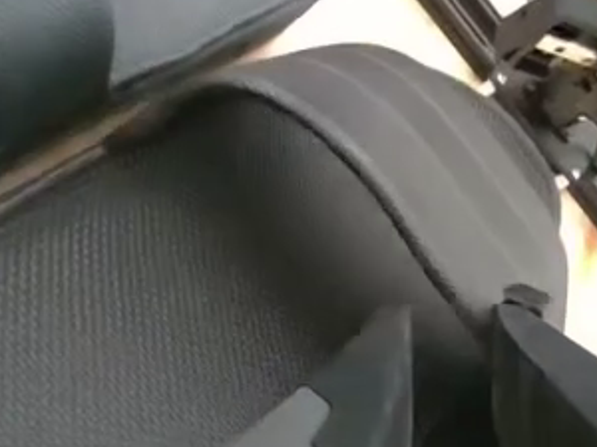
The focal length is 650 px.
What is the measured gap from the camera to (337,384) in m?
0.074

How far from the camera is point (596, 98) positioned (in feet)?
1.294

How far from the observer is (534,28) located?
37.1 cm

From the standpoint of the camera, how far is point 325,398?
7.1cm

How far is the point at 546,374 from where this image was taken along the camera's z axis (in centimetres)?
7.3

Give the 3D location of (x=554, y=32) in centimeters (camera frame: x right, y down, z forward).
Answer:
(15.2, -11.4, 36.4)

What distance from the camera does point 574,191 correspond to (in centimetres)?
59.0

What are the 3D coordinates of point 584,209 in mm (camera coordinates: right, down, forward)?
(277, -14, 593)

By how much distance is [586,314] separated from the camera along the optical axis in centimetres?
52.4

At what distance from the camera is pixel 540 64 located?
39.2 cm

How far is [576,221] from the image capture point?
0.578 metres
